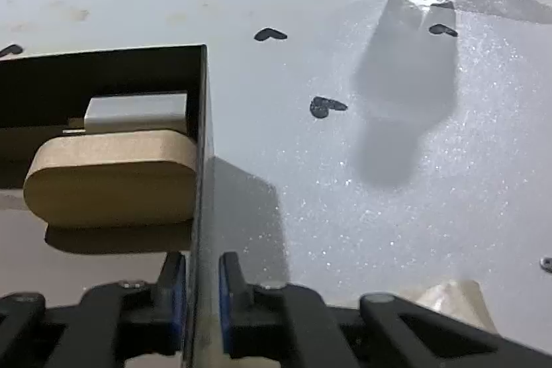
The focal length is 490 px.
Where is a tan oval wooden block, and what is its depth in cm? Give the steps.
Position in the image: (110, 175)
Endpoints: (107, 133), (113, 228)
Apparent size = √((113 − 107)² + (228 − 133)²) = 95 px
True size ≈ 4.6 cm
Depth = focal length × true size ÷ apparent size = 490 × 4.6 ÷ 95 = 23.7 cm
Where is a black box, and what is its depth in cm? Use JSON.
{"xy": [39, 92], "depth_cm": 25.6}
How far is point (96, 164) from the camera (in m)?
0.214
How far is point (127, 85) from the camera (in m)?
0.250
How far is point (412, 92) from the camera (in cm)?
31.8
